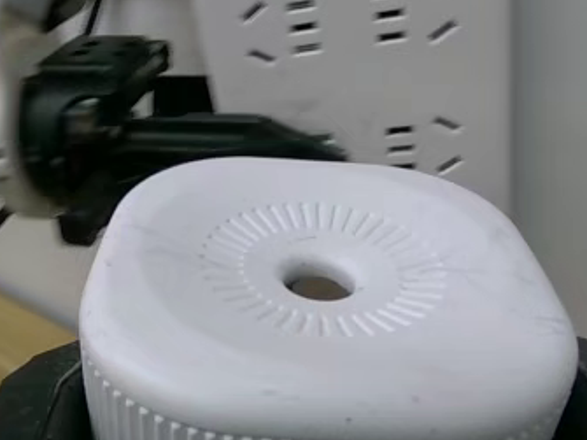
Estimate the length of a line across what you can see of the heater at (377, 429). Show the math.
Real size ≈ 5.0 cm
Edge pixels: (91, 429), (556, 429)
Size in the image = 556 − 91 = 465 px
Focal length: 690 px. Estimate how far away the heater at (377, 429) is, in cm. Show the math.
Depth = focal length × real size ÷ size in the image = 690 × 5.0 ÷ 465 = 7.4 cm
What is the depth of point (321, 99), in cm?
22.6
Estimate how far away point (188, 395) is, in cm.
6.5
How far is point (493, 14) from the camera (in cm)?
19.3
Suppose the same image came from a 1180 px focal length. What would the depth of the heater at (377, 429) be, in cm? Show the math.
Depth = focal length × real size ÷ size in the image = 1180 × 5.0 ÷ 465 = 12.7 cm
